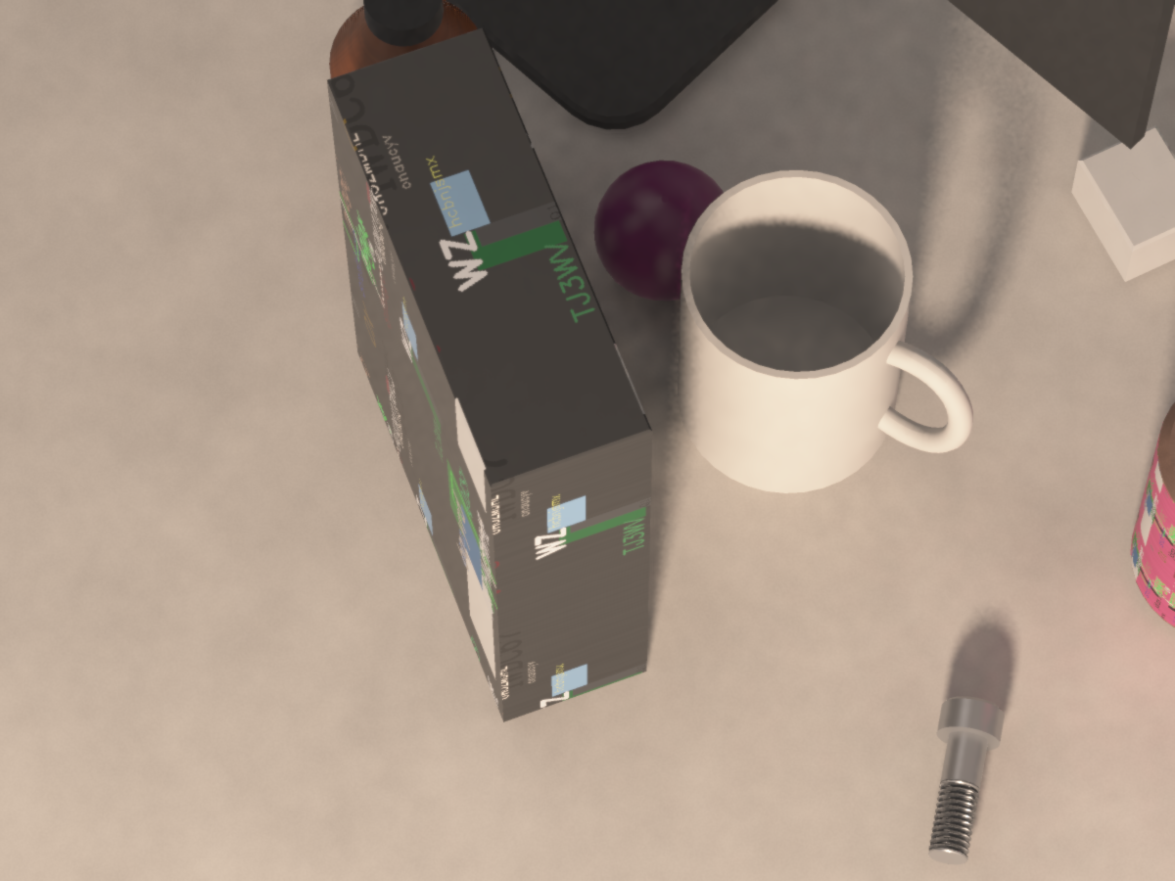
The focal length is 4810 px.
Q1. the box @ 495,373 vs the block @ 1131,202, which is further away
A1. The block

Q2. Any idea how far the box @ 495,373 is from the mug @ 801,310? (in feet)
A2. 1.0 ft

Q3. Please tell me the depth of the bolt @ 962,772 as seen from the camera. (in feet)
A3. 6.1 ft

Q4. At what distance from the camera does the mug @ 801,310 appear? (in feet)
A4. 6.4 ft

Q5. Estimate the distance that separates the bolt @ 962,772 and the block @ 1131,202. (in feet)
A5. 0.8 ft

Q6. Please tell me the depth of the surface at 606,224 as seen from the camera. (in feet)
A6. 6.3 ft

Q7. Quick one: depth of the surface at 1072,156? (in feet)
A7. 6.5 ft

